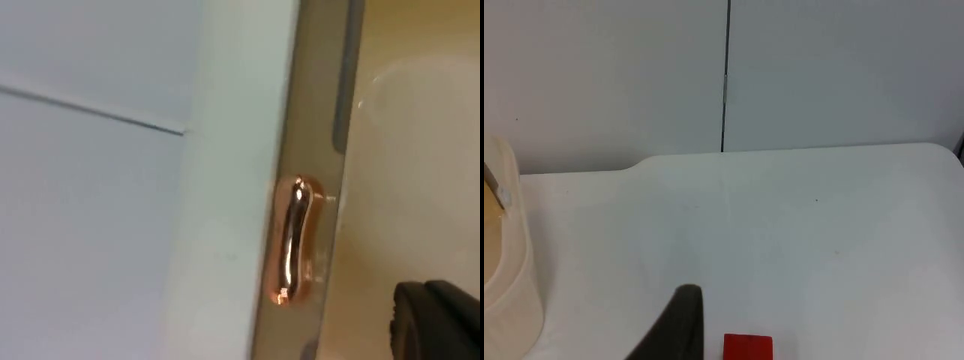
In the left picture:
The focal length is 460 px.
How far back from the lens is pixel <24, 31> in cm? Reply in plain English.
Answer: Depth: 31.5 centimeters.
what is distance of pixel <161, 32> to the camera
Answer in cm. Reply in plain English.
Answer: Approximately 37.9 centimeters.
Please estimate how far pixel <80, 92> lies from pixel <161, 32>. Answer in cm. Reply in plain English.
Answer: Around 8.2 centimeters, point to point.
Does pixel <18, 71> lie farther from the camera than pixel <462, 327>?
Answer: Yep.
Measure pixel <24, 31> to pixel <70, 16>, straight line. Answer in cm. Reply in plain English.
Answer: They're about 3.3 centimeters apart.
